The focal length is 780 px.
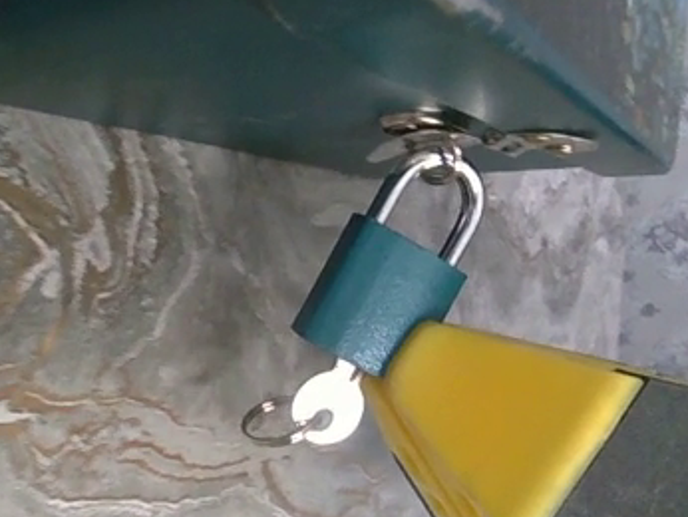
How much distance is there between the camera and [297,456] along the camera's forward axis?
189 millimetres

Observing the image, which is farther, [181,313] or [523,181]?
[523,181]

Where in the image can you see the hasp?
[541,142]

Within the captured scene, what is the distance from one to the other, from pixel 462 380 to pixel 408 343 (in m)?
0.012

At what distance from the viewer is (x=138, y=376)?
0.452 ft

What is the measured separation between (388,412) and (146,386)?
1.81 inches

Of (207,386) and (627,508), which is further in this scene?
(207,386)

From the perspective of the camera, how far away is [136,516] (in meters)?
0.137

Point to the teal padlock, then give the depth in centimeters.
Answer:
(382, 289), 13.7 centimeters

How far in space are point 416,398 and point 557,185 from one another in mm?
304

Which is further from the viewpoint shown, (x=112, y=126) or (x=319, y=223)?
(x=319, y=223)

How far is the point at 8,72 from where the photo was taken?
93 millimetres

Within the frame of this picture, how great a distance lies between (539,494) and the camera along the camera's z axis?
12.6 cm

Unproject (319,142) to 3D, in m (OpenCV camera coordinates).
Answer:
(-0.005, -0.021, 0.149)

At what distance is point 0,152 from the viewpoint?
0.367 ft

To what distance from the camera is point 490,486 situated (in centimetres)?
12.8

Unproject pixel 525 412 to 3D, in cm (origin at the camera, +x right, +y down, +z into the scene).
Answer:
(3.0, 2.6, 13.1)

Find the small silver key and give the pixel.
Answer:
(331, 404)

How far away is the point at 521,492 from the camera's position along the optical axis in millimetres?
126

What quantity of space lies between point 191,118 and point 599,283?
0.451 metres

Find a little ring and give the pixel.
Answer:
[269,422]
